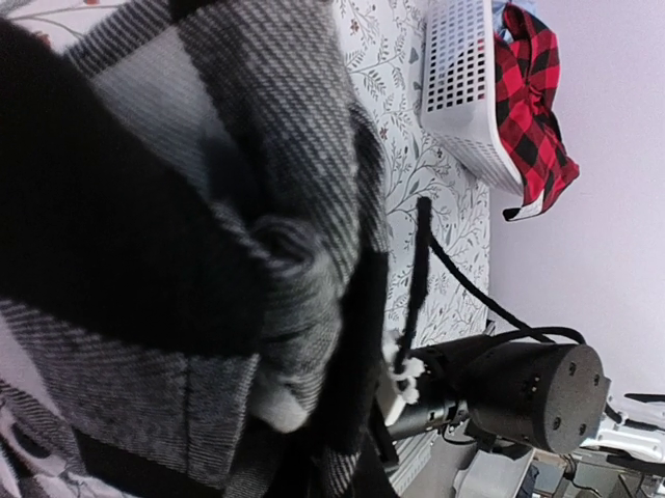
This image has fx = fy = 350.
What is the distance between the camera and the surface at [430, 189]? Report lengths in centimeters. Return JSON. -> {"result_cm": 43.2}
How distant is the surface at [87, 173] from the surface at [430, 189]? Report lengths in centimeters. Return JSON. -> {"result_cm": 42.0}
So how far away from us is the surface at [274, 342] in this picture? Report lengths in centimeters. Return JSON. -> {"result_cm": 6.0}
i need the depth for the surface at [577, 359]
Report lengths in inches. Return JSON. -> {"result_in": 5.4}
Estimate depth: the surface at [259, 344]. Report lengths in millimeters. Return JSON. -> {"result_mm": 61}
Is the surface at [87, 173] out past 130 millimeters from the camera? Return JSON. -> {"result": false}
